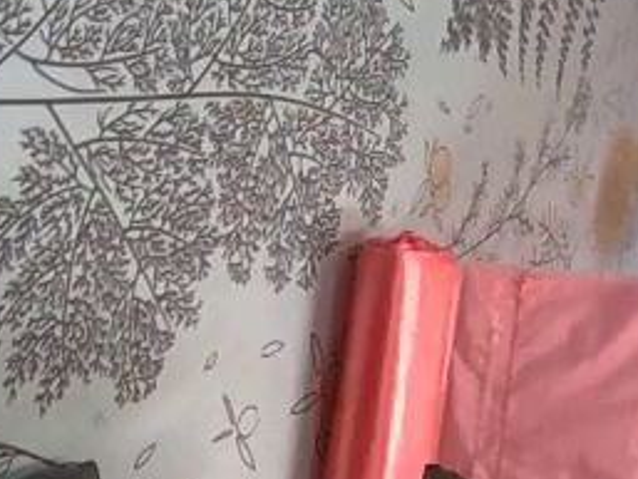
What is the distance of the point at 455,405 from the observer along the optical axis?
213mm

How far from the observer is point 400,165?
0.730ft

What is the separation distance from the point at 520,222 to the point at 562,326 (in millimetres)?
76

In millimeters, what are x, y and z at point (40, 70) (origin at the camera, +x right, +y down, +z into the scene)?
(-37, -22, 131)

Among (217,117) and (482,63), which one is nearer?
(217,117)

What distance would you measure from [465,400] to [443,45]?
8.1 centimetres

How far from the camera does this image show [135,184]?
5.88 inches

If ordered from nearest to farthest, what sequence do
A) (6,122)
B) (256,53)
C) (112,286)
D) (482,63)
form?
(6,122), (112,286), (256,53), (482,63)

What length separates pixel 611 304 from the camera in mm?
225

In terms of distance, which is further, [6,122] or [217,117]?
[217,117]

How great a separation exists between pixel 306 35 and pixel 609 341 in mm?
99

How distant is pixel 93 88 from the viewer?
5.48 inches

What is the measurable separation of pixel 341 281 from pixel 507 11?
0.308 ft

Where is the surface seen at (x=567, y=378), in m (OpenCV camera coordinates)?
(0.056, 0.031, 0.220)

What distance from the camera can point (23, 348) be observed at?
134 millimetres

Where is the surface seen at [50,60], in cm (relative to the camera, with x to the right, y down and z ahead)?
(-3.6, -2.4, 13.2)

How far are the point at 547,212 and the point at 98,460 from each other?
0.198 meters

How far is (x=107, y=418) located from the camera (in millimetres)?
151

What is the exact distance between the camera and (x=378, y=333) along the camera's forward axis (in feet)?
0.657

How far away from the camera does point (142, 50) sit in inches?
5.78

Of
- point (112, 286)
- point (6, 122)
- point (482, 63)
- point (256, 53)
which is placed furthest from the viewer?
point (482, 63)

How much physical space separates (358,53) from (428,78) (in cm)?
3.2
